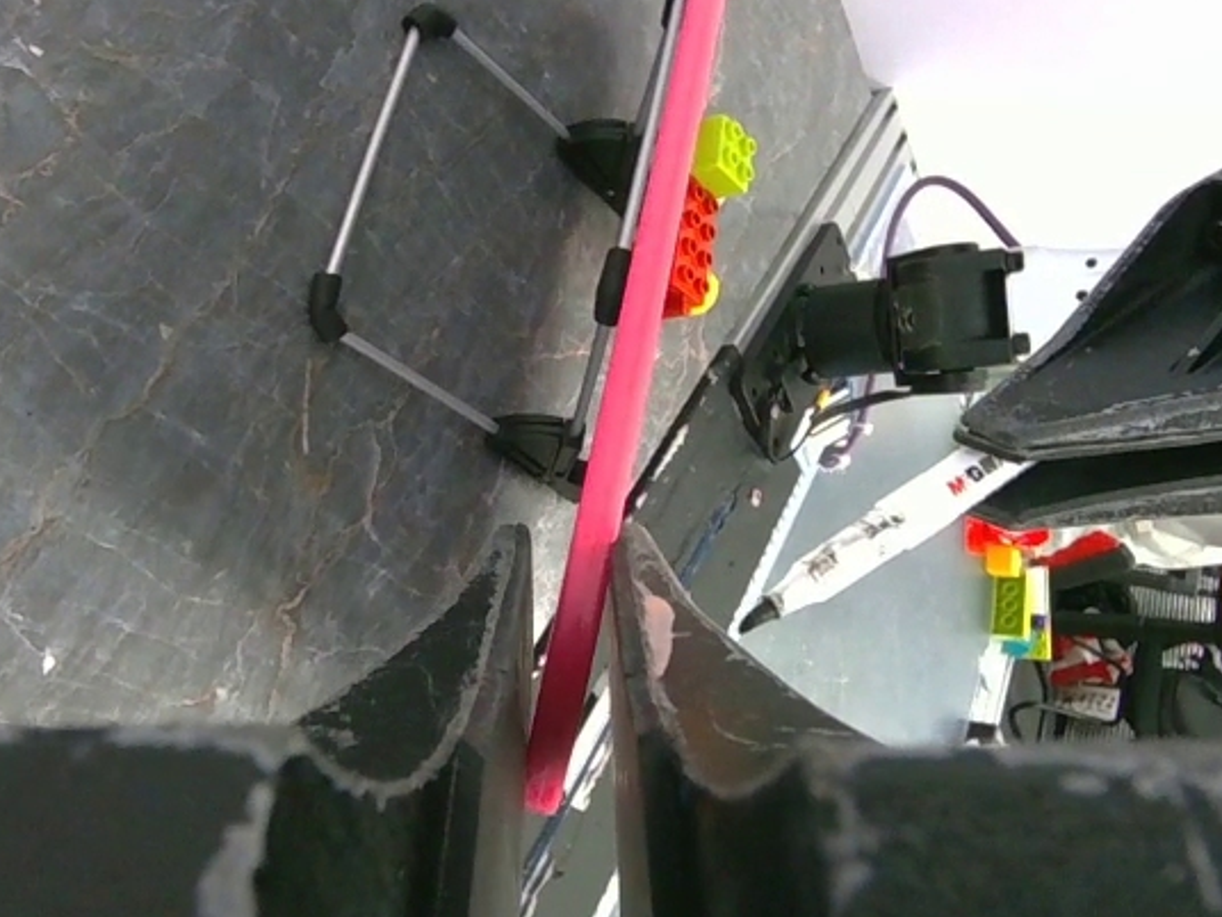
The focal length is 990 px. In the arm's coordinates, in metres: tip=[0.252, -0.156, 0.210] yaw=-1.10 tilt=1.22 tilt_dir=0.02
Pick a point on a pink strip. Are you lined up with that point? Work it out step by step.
Pink strip: pixel (689, 85)
Going straight down, the gripper lands at: (30, 543)
Gap right in the picture ≈ 0.013 m
Gap up in the picture ≈ 0.073 m
Picture right, in the arm's axes = (cos(yaw), sin(yaw)) = (cos(-1.10), sin(-1.10)) = (0.454, -0.891)
Picture up, in the arm's axes = (-sin(yaw), cos(yaw)) = (0.891, 0.454)
Move = gap right · picture right + gap up · picture up = 0.013 · (0.454, -0.891) + 0.073 · (0.891, 0.454) = (0.071, 0.022) m
Target = tip + move = (0.252, -0.156) + (0.071, 0.022) = (0.323, -0.134) m
Length of the move = √(0.071² + 0.022²) = 0.074 m
Lined up (within 0.02 m)? 0.074 ≥ 0.02, so no
